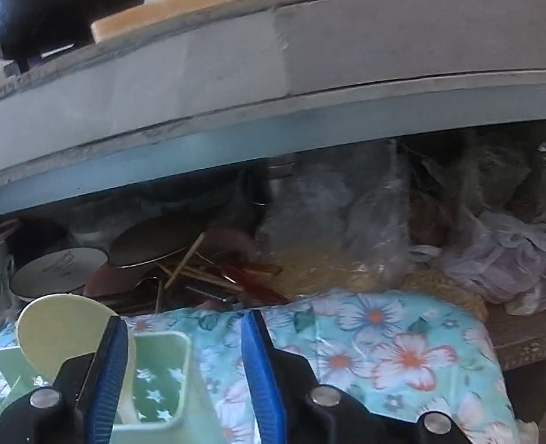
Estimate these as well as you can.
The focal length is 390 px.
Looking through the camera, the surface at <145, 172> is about 30.8 cm away.
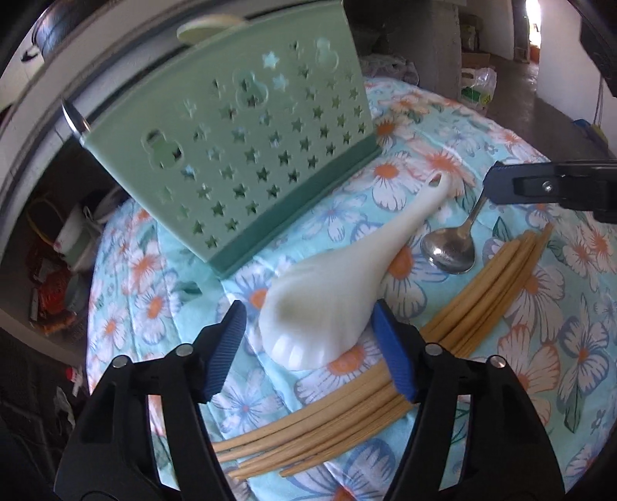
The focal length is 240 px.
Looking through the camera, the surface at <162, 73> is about 7.4 cm away.
